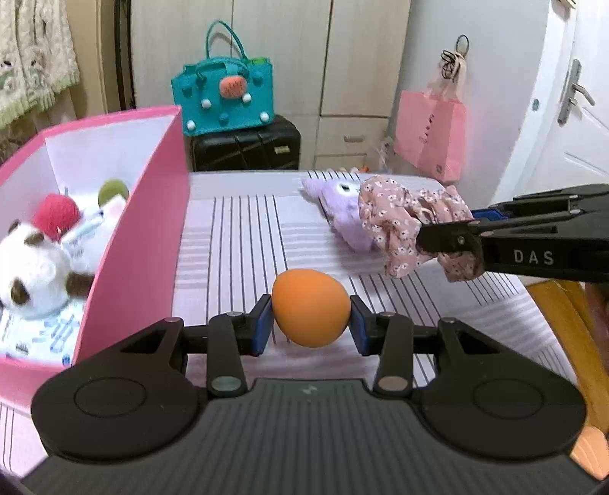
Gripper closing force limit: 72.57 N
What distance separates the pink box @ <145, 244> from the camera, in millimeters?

155 millimetres

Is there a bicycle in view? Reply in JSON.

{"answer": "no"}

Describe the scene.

A black gripper holds a round orange object above a surface covered with striped cloth. An open box with soft toys sits on the left, and a purple plush toy and a second gripper arm holding patterned fabric are on the right. Behind them are pale cabinets, a teal bag on a black case, and a pink bag hanging near a white door.

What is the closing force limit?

The gripper's closing force limit is 72.57 N.

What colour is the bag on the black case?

Teal

